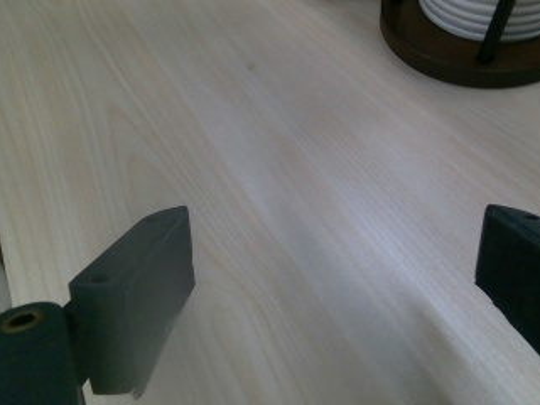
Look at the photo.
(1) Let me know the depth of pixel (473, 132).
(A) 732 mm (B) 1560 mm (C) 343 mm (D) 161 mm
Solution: D
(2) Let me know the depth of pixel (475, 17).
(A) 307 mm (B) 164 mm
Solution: B
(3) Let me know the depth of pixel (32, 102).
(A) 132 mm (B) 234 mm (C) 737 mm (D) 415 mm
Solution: B
